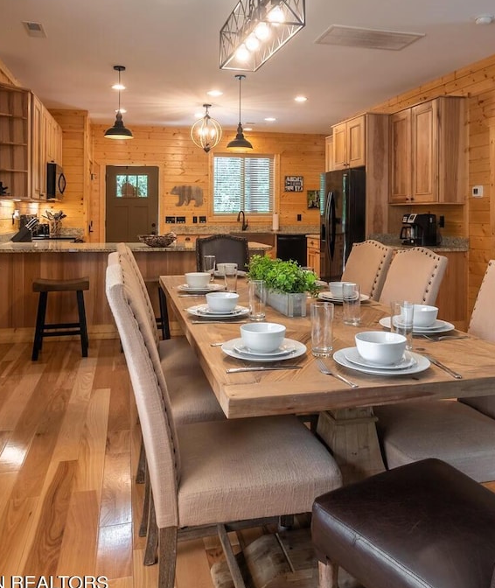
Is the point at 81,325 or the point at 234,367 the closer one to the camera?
the point at 234,367

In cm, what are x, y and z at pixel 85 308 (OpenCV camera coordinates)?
(-147, 13, 458)

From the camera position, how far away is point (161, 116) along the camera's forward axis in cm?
707

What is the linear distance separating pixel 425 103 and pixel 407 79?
1.25 ft

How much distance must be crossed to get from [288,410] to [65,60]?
466cm

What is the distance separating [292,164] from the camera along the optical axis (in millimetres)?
8475

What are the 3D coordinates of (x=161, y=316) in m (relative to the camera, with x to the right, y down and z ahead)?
(-0.76, 0.19, 4.44)

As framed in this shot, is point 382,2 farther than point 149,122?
No

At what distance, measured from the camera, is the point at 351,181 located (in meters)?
5.77

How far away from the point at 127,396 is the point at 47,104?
477 centimetres

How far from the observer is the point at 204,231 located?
26.8 feet

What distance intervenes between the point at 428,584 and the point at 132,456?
176cm

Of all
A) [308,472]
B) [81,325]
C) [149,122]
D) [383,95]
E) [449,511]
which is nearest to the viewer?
[449,511]

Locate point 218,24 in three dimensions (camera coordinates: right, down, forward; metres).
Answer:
(-0.23, -2.07, 3.83)

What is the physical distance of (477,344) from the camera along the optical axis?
160 centimetres

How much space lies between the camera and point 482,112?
480 centimetres

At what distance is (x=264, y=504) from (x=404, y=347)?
54 centimetres

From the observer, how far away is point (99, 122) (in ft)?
24.5

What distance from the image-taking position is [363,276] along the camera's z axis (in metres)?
2.93

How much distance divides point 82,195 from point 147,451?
6.17 meters

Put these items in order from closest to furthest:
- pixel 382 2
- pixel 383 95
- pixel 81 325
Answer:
pixel 382 2, pixel 81 325, pixel 383 95

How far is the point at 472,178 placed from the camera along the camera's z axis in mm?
5019

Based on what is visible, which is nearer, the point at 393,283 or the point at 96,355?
the point at 393,283
